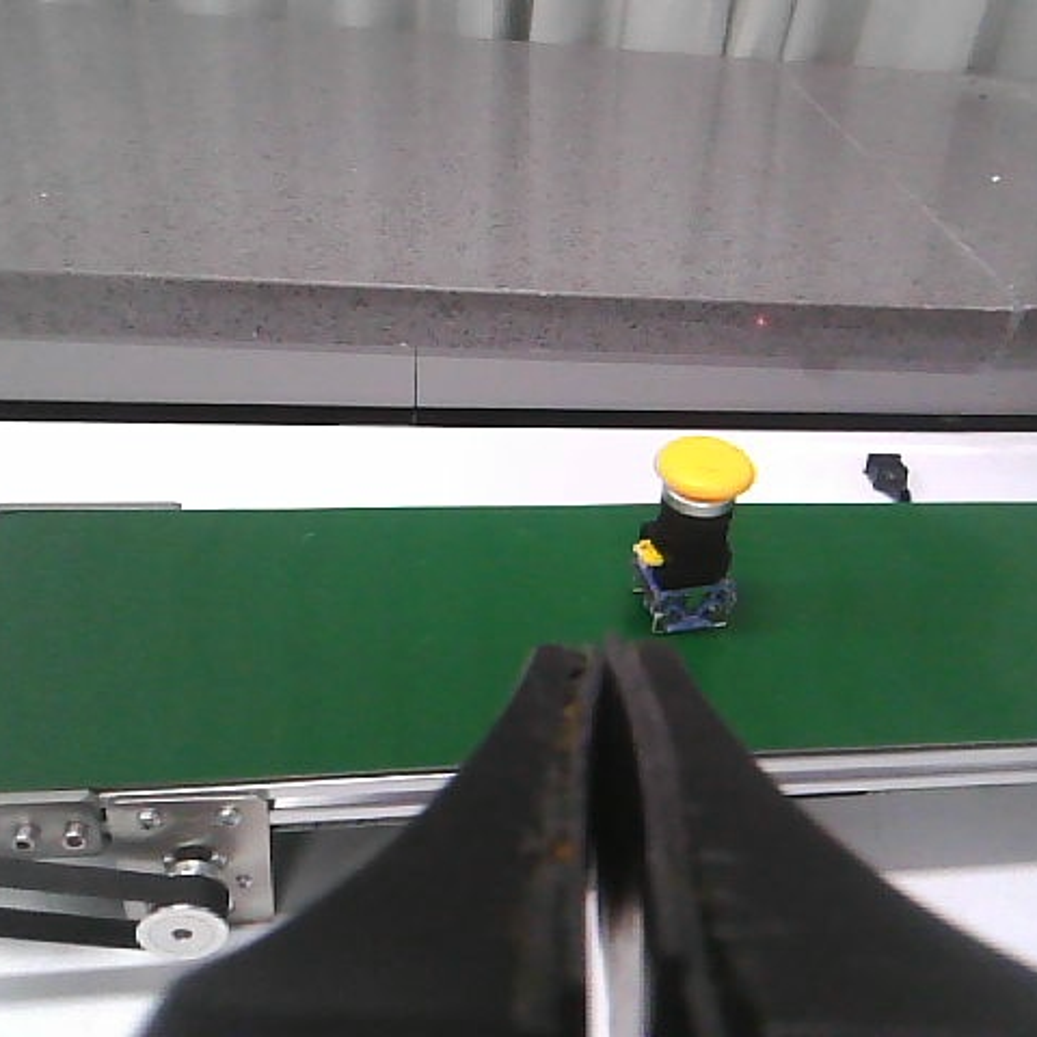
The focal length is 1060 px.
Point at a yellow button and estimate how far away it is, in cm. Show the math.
Position in the image: (707, 469)
Edge pixels: (657, 469), (755, 469)
Size in the image = 755 - 657 = 98 px
Real size ~ 3.7 cm
Depth = focal length * real size / size in the image = 1060 * 3.7 / 98 = 40.0 cm
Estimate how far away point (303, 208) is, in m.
0.685
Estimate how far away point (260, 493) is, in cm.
58.6
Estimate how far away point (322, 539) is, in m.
0.453
